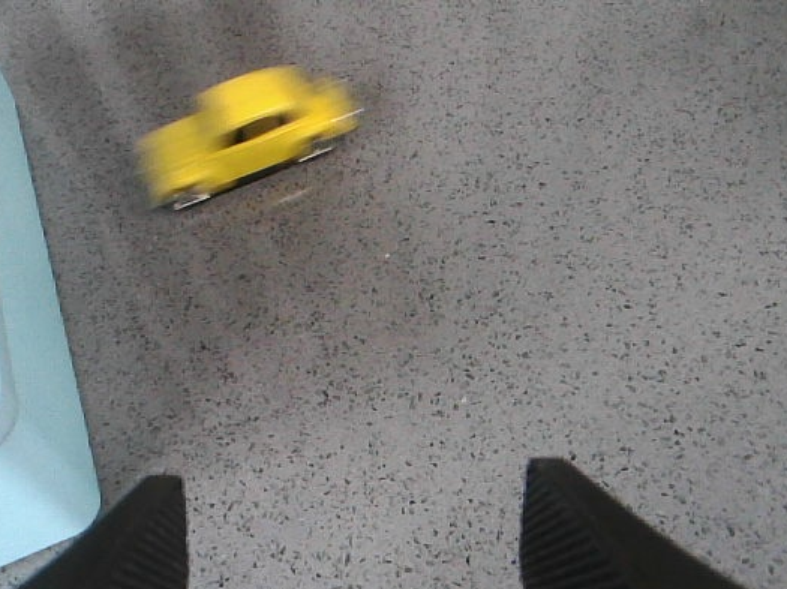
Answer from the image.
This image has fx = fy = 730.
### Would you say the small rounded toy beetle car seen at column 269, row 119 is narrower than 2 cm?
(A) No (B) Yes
(A)

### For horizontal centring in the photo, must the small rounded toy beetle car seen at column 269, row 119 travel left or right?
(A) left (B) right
(B)

